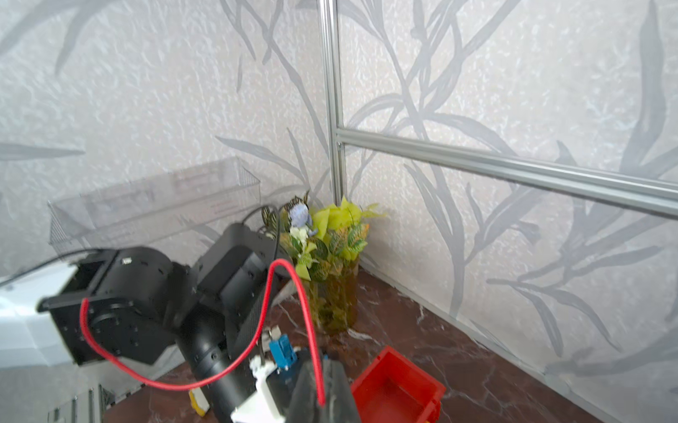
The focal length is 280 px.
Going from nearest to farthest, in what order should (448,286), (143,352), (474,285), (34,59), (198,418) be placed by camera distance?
(143,352) → (34,59) → (198,418) → (474,285) → (448,286)

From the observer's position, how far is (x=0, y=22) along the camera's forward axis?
1.232 feet

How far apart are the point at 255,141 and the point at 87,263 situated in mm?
511

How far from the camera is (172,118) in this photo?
0.557 metres

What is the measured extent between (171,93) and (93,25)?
14.2 centimetres

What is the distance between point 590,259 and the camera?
0.494m

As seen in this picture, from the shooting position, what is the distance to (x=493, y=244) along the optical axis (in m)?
0.608

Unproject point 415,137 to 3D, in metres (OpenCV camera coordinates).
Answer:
(0.172, -0.158, 0.658)

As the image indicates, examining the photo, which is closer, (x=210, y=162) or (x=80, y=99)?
(x=80, y=99)

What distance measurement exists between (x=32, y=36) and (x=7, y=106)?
4.27 inches

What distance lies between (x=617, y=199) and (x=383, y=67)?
47.3 centimetres

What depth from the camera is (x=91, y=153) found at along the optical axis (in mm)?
487

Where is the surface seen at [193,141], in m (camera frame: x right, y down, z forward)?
(-0.320, -0.143, 0.596)

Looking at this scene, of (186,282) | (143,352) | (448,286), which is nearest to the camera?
(143,352)

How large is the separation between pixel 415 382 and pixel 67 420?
0.703 metres

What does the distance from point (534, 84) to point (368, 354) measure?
575 mm

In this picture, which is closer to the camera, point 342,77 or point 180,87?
point 180,87

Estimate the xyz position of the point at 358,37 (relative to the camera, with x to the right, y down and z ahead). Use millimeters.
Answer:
(44, -388, 680)

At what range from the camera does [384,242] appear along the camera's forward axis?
2.797ft

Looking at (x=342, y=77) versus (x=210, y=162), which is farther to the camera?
(x=342, y=77)

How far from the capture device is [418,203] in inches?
28.14

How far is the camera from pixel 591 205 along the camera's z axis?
46.9cm

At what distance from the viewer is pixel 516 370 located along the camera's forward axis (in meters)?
0.602
